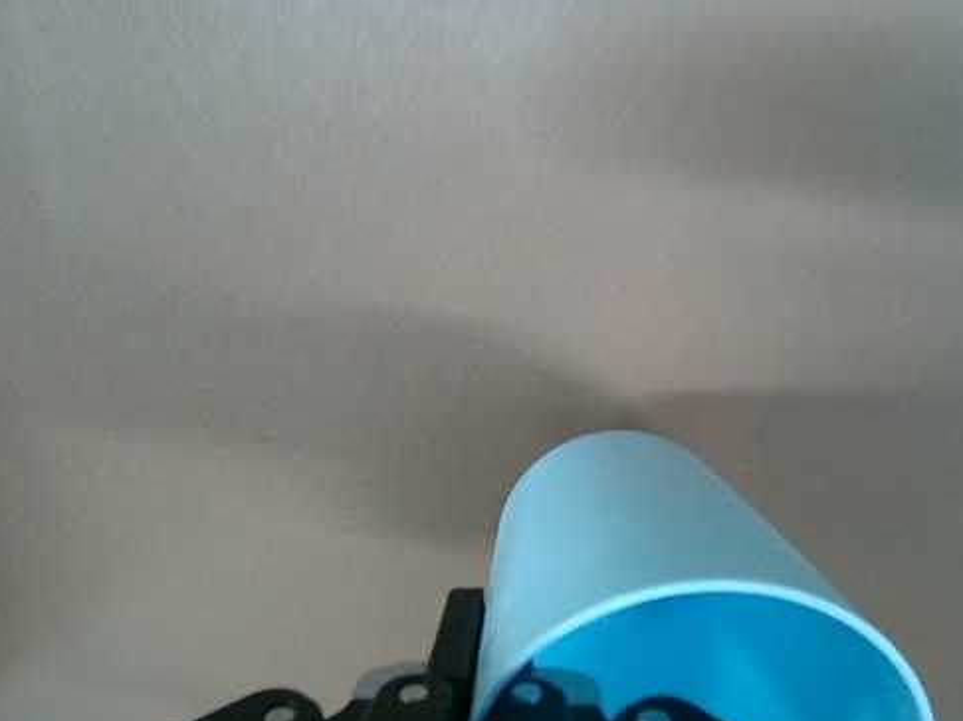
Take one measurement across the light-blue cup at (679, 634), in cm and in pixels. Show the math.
Actual size ≈ 6.4 cm
Opposite edges: (483, 635), (880, 633)
Size in the image = sqrt((880 - 483)^2 + (635 - 633)^2) = 397 px
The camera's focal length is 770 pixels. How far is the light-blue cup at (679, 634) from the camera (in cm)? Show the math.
Depth = focal length * actual size / size in the image = 770 * 6.4 / 397 = 12.4 cm
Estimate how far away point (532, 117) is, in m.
0.189
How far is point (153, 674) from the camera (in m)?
0.297
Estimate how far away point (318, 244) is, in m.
0.213
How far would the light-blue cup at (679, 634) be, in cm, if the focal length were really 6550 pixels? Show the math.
Depth = focal length * actual size / size in the image = 6550 * 6.4 / 397 = 105.6 cm
